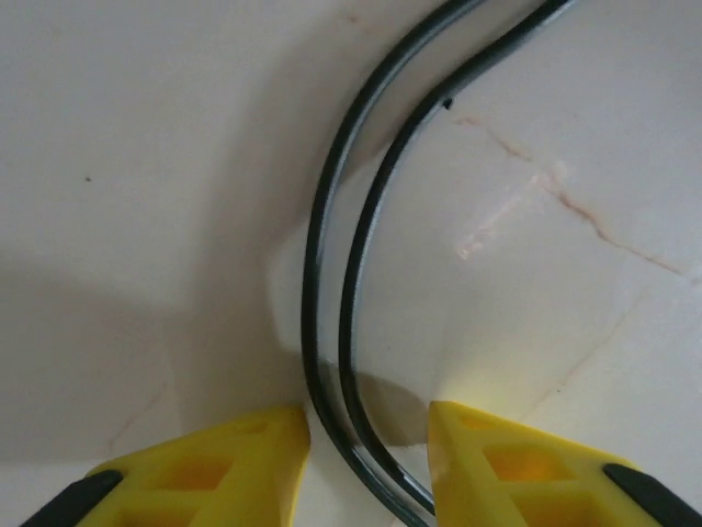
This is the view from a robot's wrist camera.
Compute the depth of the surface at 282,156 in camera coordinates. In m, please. 0.074 m
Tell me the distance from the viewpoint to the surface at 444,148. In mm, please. 75 mm
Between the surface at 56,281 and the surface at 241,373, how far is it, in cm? 3.8 cm
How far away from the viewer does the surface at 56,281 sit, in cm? 7.8 cm
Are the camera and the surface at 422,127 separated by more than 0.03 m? yep
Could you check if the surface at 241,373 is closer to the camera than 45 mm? nope
